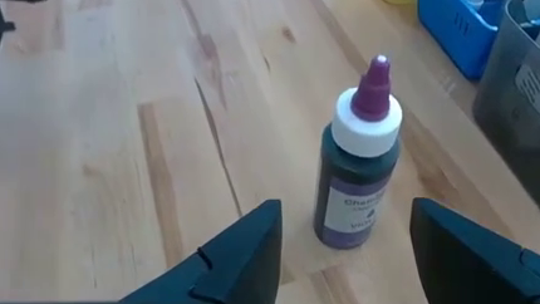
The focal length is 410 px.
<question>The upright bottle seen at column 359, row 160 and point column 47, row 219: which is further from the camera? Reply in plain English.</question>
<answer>Of the pair the upright bottle seen at column 359, row 160 and point column 47, row 219, the one farther out is point column 47, row 219.</answer>
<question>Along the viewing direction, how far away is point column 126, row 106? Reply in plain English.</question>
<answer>The distance from the camera to point column 126, row 106 is 29.7 cm.</answer>
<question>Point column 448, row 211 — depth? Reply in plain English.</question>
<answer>Point column 448, row 211 has a depth from the camera of 9.2 cm.</answer>
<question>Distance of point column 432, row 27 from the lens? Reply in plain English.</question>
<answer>The camera is separated from point column 432, row 27 by 33.0 cm.</answer>
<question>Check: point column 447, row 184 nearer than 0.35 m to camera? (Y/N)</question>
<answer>Y</answer>
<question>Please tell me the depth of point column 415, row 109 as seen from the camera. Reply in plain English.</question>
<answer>The distance between the lens and point column 415, row 109 is 28.8 cm.</answer>
